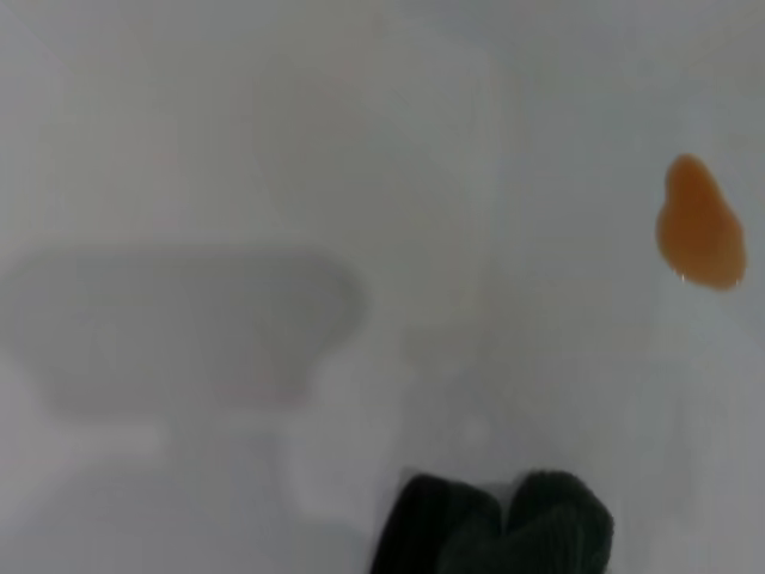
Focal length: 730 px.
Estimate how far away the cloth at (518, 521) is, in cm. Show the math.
Actual span ≈ 7.0 cm
Edge pixels: (386, 521), (613, 521)
Span in pixels = 613 - 386 = 227 px
Distance = focal length × actual span / span in pixels = 730 × 7.0 / 227 = 22.5 cm
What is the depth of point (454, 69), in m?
0.256
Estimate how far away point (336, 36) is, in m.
0.252
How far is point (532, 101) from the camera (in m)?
0.257
